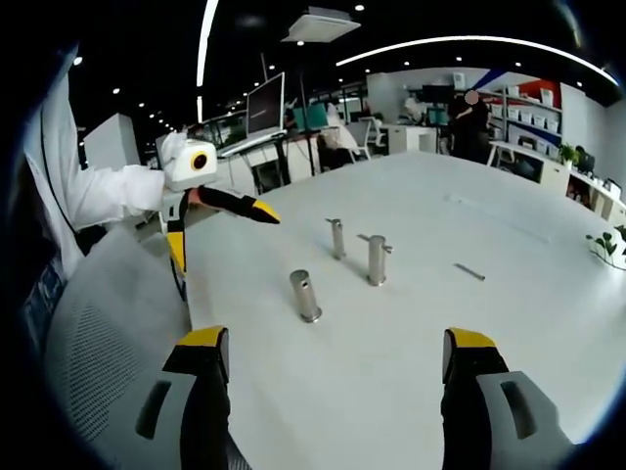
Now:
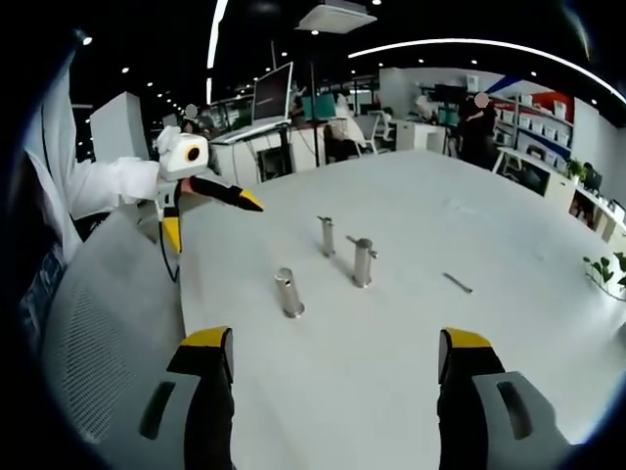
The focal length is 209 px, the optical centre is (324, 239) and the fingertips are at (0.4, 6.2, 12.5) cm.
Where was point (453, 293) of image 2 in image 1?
[466, 283]
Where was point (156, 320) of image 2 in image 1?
[164, 337]
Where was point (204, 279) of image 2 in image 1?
[214, 291]
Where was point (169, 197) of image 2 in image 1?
[174, 209]
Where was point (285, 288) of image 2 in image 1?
[302, 291]
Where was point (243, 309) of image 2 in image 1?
[257, 318]
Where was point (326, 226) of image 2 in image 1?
[335, 228]
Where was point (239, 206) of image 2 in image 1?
[251, 217]
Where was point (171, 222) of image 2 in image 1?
[175, 237]
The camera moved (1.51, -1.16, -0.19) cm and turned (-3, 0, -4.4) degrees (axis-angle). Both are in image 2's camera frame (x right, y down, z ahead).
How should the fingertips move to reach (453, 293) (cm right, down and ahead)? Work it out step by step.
Match in image 1: (466, 283)
Lens distortion: too large to triangulate
Depth ~ 23.4 cm
Right of the camera ~ 17.1 cm
Down from the camera ~ 7.2 cm
From the fingertips = (right, down, depth) - fingertips = (17.1, 7.2, 23.4) - (0.4, 6.2, 12.5) = (16.7, 1.0, 10.9) cm
Is that point where the fingertips would close? no
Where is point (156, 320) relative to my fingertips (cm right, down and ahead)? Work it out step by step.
Match in image 1: (164, 337)
Lens distortion: too large to triangulate
Depth ~ 20.6 cm
Right of the camera ~ -23.6 cm
Down from the camera ~ 11.4 cm
From the fingertips = (right, down, depth) - fingertips = (-23.6, 11.4, 20.6) - (0.4, 6.2, 12.5) = (-24.0, 5.2, 8.1) cm
Is that point where the fingertips would close? no
